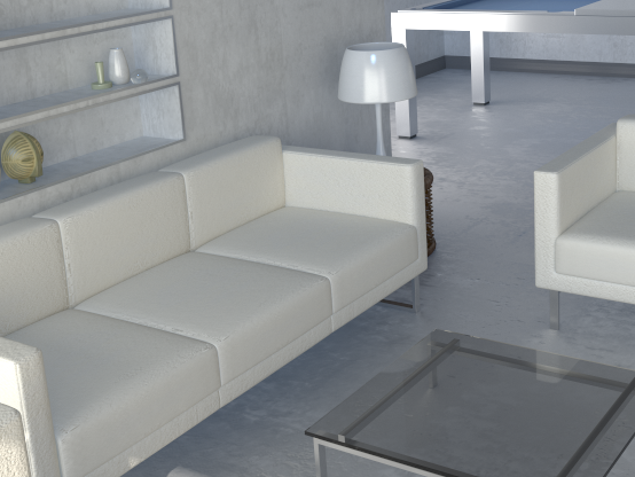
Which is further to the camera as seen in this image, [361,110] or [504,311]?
[361,110]

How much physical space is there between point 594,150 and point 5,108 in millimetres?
2114

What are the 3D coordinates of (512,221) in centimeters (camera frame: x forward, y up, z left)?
(485, 8, -94)

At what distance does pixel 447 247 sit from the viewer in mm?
4587

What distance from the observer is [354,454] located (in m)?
2.74

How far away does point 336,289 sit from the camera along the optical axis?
339 cm

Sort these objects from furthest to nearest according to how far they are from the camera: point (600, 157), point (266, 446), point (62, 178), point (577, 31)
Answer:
point (577, 31), point (600, 157), point (62, 178), point (266, 446)

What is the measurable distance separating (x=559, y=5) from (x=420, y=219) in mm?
3150

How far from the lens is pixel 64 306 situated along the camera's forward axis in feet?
10.7

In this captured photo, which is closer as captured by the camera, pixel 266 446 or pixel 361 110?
pixel 266 446

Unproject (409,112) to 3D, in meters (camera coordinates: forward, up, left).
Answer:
(6.47, 0.81, -0.59)

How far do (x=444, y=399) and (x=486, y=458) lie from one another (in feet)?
1.05

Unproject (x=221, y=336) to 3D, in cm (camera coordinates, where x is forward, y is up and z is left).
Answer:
(297, -28, 27)

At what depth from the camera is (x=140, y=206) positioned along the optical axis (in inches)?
135

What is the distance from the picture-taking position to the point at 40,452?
8.07 feet

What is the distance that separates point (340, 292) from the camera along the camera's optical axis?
3412 mm

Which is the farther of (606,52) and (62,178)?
(606,52)

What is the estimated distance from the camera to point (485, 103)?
7.36 meters

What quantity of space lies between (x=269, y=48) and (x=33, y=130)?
3.68ft

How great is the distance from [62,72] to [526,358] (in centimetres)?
191

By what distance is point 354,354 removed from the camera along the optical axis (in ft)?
11.9

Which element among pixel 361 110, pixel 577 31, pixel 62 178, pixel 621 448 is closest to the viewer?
pixel 621 448

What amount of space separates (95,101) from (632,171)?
2052 millimetres
